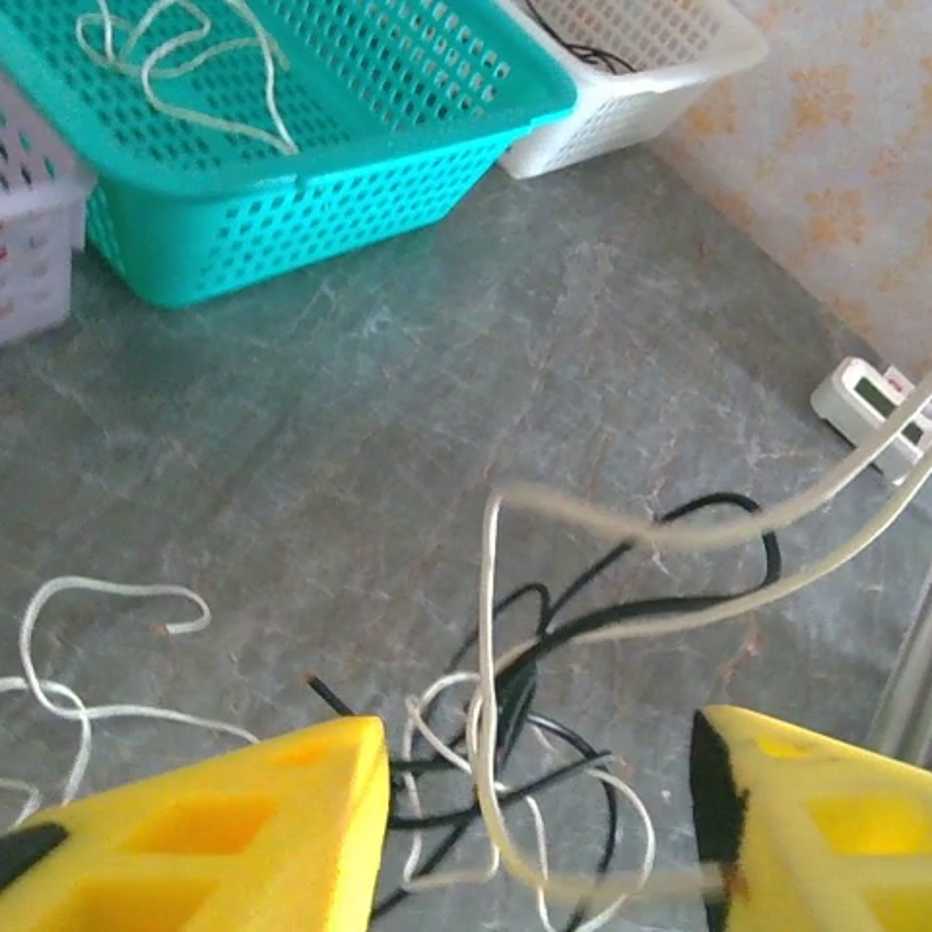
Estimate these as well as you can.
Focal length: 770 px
Question: Tell me the horizontal and vertical moves to align the end effector with the teal basket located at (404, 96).
Answer: left: 8.0 cm; up: 7.4 cm

Question: Distance of the teal basket from the lens?
Answer: about 45.2 cm

